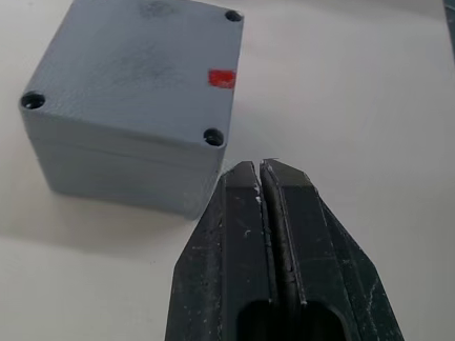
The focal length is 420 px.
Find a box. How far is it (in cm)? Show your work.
Location: (132, 88)
Edge pixels: (31, 77), (230, 117)
Apparent size = √((230 − 31)² + (117 − 77)²) = 203 px
True size ≈ 7.0 cm
Depth = focal length × true size / apparent size = 420 × 7.0 / 203 = 14.5 cm
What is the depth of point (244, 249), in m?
0.064
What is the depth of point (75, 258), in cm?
16.9
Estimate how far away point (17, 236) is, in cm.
17.1
